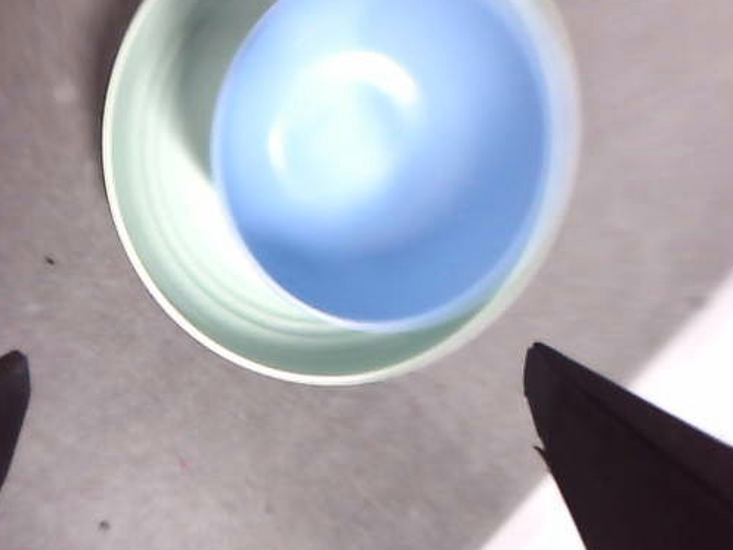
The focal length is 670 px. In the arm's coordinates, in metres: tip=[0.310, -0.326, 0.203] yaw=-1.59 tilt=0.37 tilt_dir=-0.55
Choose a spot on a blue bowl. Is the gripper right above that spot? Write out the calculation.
Blue bowl: at (380, 138)
Where the gripper would land: (208, 258)
Offset right in the image ≈ 0.079 m
Offset up in the image ≈ 0.052 m
Image right, in the arm's axes = (cos(yaw), sin(yaw)) = (cos(-1.59), sin(-1.59)) = (-0.019, -1.000)
Image up, in the arm's axes = (-sin(yaw), cos(yaw)) = (1.000, -0.019)
Move = offset right × image right + offset up × image up = 0.079 × (-0.019, -1.000) + 0.052 × (1.000, -0.019) = (0.050, -0.080) m
Goal = tip + move = (0.310, -0.326) + (0.050, -0.080) = (0.360, -0.406) m
Length of the move = √(0.050² + (-0.080)²) = 0.094 m
Lined up (within 0.02 m)? 0.094 ≥ 0.02, so no
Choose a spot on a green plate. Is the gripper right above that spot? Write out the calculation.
Green plate: at (157, 188)
Where the gripper would land: (208, 258)
Offset right in the image ≈ -0.021 m
Offset up in the image ≈ 0.031 m
Image right, in the arm's axes = (cos(yaw), sin(yaw)) = (cos(-1.59), sin(-1.59)) = (-0.019, -1.000)
Image up, in the arm's axes = (-sin(yaw), cos(yaw)) = (1.000, -0.019)
Move = offset right × image right + offset up × image up = -0.021 × (-0.019, -1.000) + 0.031 × (1.000, -0.019) = (0.031, 0.020) m
Goal = tip + move = (0.310, -0.326) + (0.031, 0.020) = (0.341, -0.306) m
Length of the move = √(0.031² + 0.020²) = 0.037 m
Lined up (within 0.02 m)? 0.037 ≥ 0.02, so no
